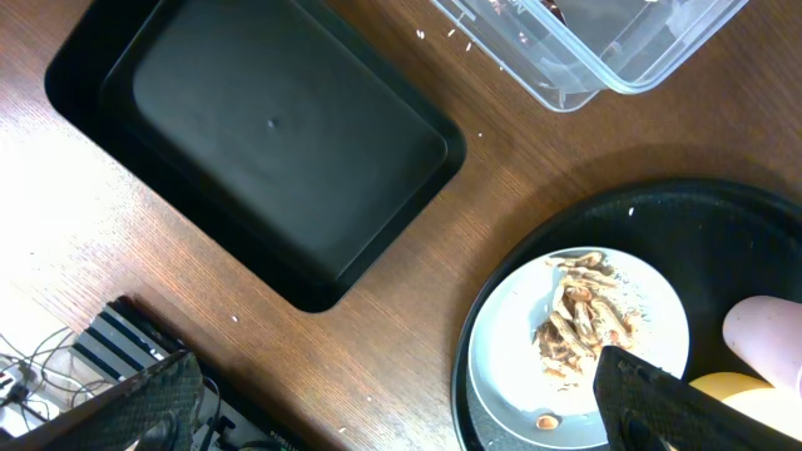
the flat bin at (271, 138) L/R ... Left.
the flat bin at (271, 138) z-depth ... 13 inches.
